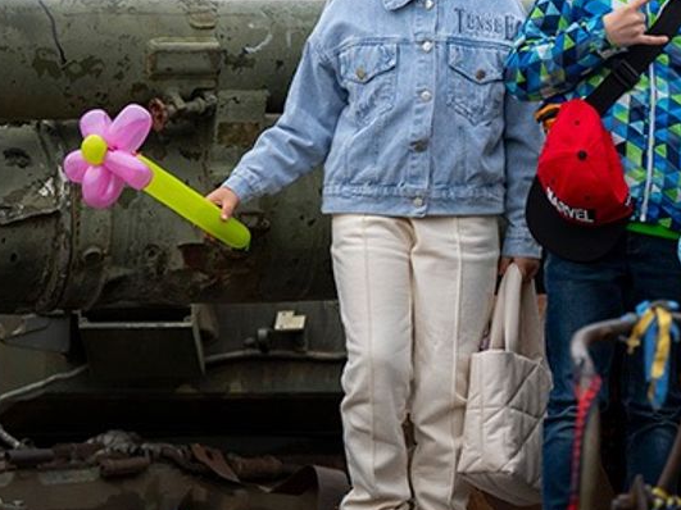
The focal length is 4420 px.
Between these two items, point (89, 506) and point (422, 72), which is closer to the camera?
point (422, 72)

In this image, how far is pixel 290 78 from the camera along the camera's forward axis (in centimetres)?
1381

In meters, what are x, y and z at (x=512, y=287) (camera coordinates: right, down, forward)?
(0.39, 0.07, 9.91)

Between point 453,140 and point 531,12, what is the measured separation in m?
0.37

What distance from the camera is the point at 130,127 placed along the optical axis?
9.42 meters

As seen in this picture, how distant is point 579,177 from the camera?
9.25m

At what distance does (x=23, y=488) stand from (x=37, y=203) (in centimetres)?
131

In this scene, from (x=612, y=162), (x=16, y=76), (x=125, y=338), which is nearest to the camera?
(x=612, y=162)

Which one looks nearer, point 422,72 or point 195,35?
point 422,72

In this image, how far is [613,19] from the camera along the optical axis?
9350 mm

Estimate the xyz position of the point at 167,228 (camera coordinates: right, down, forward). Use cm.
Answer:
(-55, -8, 1397)

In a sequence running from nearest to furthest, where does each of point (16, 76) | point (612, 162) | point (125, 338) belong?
point (612, 162) → point (16, 76) → point (125, 338)

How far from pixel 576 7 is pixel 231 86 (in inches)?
168

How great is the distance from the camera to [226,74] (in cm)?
1381

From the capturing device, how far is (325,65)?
10.2 metres

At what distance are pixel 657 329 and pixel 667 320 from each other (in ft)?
0.10

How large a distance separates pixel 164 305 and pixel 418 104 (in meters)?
5.03

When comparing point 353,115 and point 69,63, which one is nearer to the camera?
point 353,115

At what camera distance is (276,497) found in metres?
14.9

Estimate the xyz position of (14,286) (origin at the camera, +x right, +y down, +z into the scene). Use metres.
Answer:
(-1.03, 0.10, 13.96)

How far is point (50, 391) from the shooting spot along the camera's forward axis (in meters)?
17.0

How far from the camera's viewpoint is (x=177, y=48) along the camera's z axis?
1362 cm

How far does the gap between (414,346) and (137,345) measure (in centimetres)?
656
